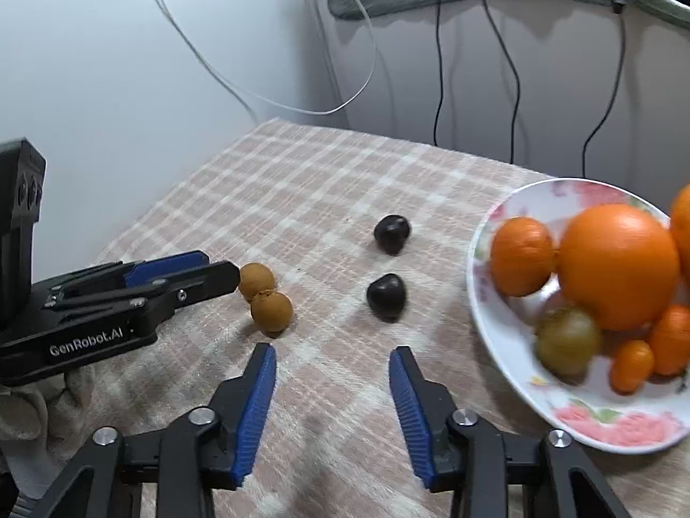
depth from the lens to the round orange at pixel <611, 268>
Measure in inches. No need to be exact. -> around 4 inches
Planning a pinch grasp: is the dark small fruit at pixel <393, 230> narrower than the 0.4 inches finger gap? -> no
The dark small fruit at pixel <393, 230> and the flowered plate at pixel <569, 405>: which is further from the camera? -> the dark small fruit
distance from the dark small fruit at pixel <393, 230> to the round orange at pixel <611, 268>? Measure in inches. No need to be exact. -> around 5 inches
